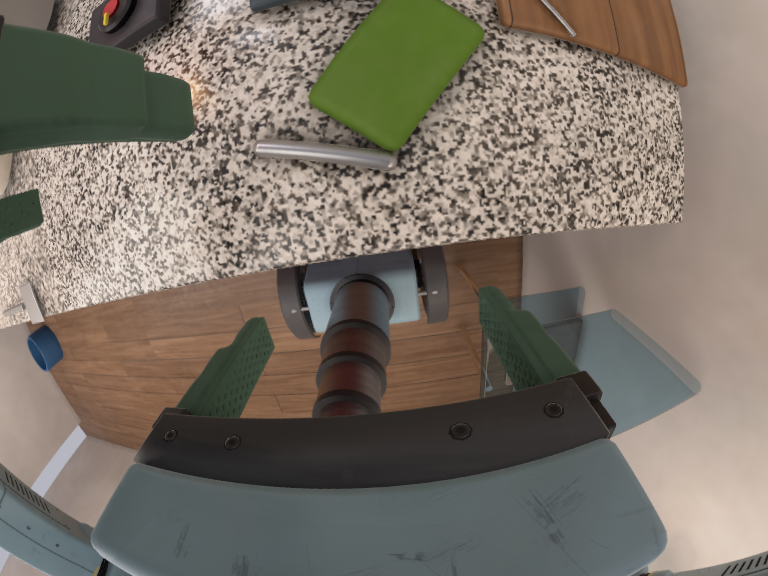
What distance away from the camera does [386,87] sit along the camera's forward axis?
0.22m

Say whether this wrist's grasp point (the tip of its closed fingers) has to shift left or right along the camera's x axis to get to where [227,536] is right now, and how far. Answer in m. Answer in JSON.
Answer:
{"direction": "left", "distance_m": 0.020}

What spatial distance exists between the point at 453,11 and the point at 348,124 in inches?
5.92

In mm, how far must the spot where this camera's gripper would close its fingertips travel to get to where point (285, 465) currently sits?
103

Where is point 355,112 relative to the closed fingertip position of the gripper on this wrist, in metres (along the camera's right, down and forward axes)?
(-0.018, -0.166, 0.076)

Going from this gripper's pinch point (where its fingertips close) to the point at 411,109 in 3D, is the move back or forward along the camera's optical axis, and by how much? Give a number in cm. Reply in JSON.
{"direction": "forward", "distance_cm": 7.5}

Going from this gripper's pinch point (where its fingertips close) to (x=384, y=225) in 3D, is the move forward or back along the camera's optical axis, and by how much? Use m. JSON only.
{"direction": "forward", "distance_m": 0.141}

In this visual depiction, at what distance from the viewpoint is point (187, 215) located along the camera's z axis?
284 millimetres

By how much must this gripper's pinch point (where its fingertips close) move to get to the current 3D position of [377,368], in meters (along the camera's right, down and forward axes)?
(-0.006, 0.136, 0.408)

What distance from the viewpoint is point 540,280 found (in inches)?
42.93

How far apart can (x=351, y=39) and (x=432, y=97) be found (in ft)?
0.30

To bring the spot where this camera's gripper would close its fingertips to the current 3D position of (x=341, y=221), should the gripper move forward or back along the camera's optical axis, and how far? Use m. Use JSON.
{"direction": "forward", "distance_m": 0.139}

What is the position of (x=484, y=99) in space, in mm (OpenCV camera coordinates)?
(97, -182, 243)

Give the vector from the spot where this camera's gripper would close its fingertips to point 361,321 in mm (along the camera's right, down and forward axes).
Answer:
(-42, 56, 499)

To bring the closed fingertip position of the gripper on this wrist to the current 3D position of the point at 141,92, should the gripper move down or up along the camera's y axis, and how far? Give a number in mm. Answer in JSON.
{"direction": "up", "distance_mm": 64}

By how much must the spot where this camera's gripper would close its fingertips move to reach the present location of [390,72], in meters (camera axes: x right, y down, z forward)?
(0.012, -0.200, 0.062)

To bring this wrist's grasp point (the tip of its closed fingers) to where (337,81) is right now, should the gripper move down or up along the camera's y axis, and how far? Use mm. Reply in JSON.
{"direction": "up", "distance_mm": 193}

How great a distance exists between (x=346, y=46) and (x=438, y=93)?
0.303ft

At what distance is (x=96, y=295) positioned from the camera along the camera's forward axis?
322mm

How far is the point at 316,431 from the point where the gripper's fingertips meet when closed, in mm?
94
